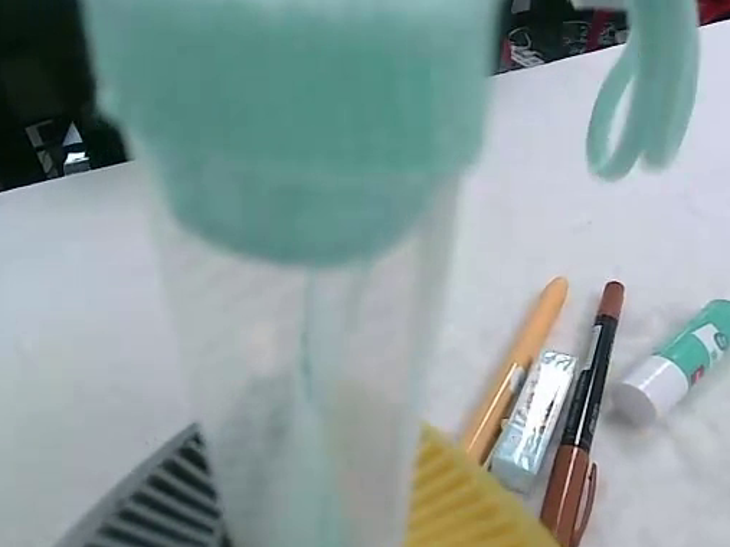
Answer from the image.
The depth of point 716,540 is 0.23 m.
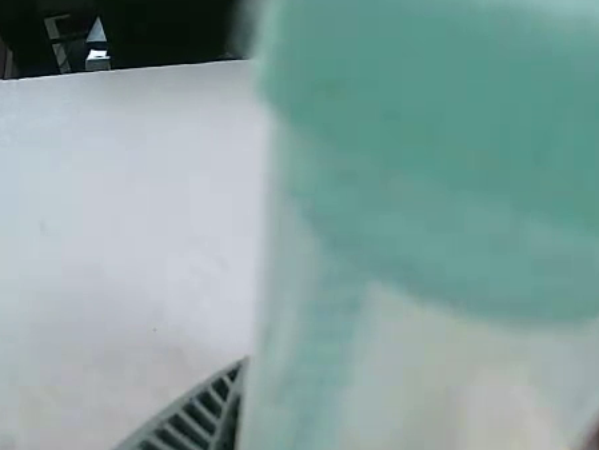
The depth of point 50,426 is 0.25 m.
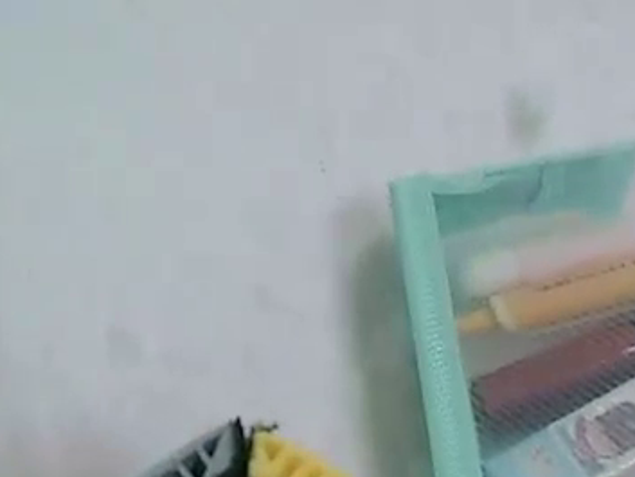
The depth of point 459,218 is 0.22 m.
